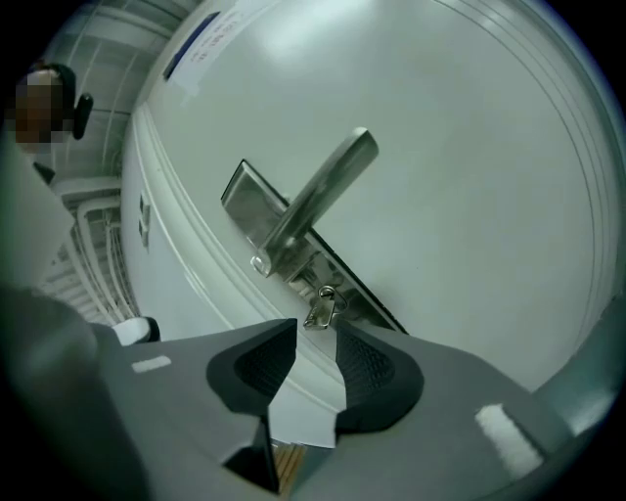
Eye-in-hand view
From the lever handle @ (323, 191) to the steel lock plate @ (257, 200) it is 4.3 inches.
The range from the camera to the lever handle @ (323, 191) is 3.3 inches.
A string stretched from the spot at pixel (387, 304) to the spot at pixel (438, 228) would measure 3.8 inches.
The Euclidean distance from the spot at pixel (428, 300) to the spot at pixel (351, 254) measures 4.1 inches.
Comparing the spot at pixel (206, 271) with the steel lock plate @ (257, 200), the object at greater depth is the spot at pixel (206, 271).
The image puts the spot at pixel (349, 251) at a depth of 6.0 inches.
